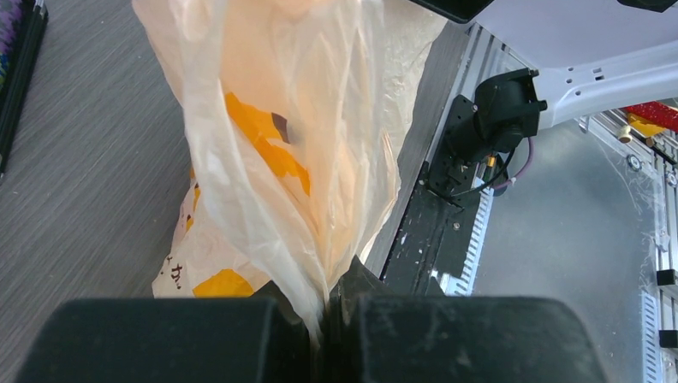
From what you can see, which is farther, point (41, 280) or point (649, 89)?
point (649, 89)

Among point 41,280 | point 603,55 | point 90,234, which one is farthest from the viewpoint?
point 603,55

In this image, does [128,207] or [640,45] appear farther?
[640,45]

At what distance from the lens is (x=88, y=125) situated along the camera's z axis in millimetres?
377

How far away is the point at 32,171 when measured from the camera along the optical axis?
1.124 ft

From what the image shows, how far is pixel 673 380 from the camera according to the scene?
1.972 feet

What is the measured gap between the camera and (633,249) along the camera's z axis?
68.1cm

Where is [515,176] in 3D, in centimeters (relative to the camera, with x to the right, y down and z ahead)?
(28.9, -2.5, 60.8)

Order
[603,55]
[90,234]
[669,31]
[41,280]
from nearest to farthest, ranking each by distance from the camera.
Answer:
[41,280], [90,234], [669,31], [603,55]

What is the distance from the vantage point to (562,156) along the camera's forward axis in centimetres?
69.2

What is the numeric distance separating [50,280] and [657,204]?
101.7cm

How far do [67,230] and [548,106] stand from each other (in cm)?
53.4

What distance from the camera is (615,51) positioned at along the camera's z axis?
0.666 metres

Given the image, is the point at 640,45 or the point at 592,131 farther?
the point at 592,131

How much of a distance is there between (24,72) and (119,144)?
0.104m

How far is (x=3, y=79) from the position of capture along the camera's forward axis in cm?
33.3

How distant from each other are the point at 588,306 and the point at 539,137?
300 millimetres

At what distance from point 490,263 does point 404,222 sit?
0.147 m

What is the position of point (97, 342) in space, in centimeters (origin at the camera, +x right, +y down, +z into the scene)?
(-2.1, 1.3, 3.1)

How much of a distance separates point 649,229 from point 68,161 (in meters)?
0.950

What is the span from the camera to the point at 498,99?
18.38 inches

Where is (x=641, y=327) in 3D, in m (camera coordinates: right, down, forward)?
(0.501, 0.226, 0.614)

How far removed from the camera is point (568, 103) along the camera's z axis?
1.441 feet
